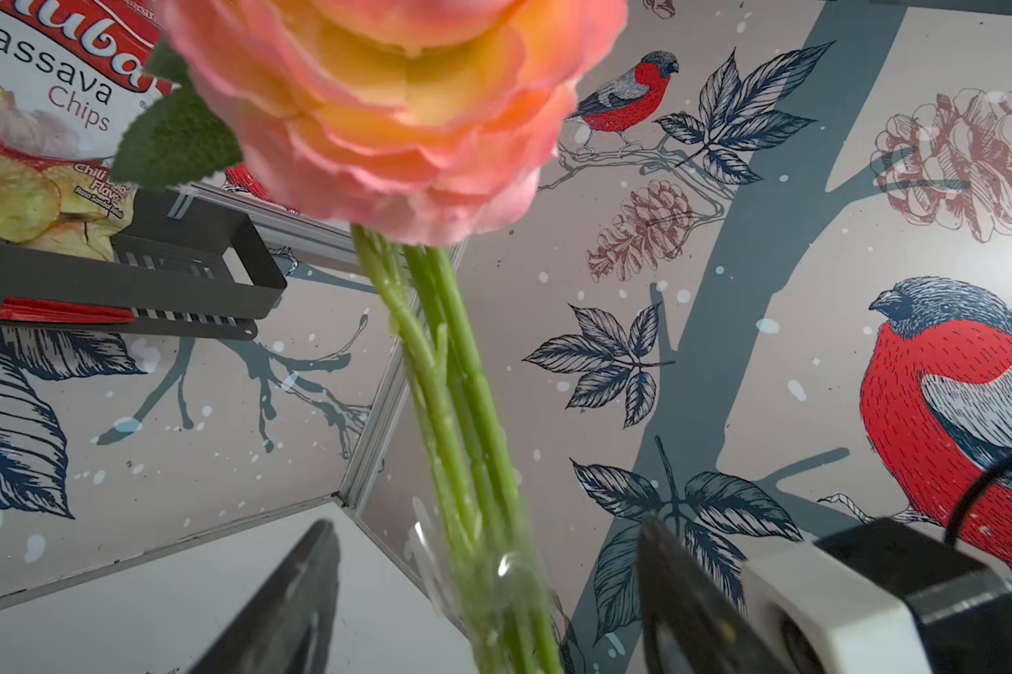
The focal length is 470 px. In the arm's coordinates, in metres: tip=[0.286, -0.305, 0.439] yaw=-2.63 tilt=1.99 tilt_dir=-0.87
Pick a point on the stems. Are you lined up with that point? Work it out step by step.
Stems: at (462, 440)
Spot straight below the gripper: (474, 559)
Offset right in the picture ≈ -0.011 m
Offset up in the picture ≈ 0.007 m
Picture right, in the arm's axes = (cos(yaw), sin(yaw)) = (cos(-2.63), sin(-2.63)) = (-0.872, -0.490)
Picture up, in the arm's axes = (-sin(yaw), cos(yaw)) = (0.490, -0.872)
Move = offset right × picture right + offset up × picture up = -0.011 × (-0.872, -0.490) + 0.007 × (0.490, -0.872) = (0.013, -0.001) m
New position = tip + move = (0.286, -0.305) + (0.013, -0.001) = (0.299, -0.306) m
Length of the move = √(0.013² + (-0.001)²) = 0.013 m
Lined up (within 0.02 m)? 0.013 < 0.02, so yes
